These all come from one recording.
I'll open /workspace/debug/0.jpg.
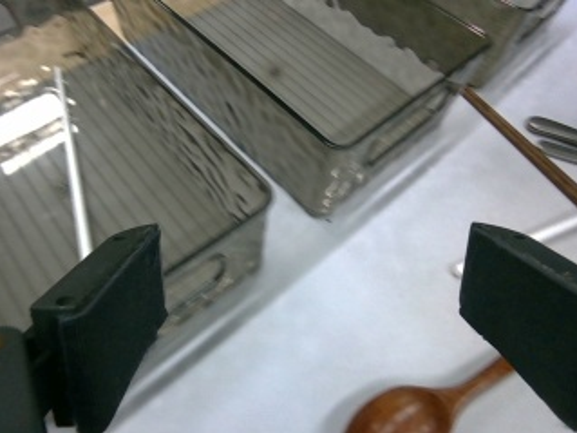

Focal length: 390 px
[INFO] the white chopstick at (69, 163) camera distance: 27.0 cm
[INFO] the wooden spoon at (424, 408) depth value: 20.3 cm
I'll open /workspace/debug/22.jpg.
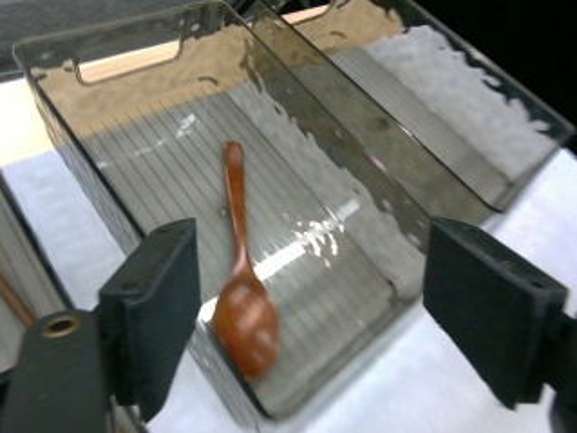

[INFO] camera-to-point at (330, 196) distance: 31.5 cm
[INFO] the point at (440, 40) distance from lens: 38.4 cm
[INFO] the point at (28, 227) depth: 17.7 cm
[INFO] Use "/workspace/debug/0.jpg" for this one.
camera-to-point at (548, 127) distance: 32.6 cm
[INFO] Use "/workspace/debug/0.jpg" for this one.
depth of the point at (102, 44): 26.6 cm
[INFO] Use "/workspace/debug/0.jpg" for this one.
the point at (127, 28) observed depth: 32.7 cm
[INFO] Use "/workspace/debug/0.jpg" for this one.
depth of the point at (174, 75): 30.9 cm
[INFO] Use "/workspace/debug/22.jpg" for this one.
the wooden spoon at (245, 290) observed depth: 24.8 cm
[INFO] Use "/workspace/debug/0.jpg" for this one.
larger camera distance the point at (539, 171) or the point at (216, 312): the point at (539, 171)
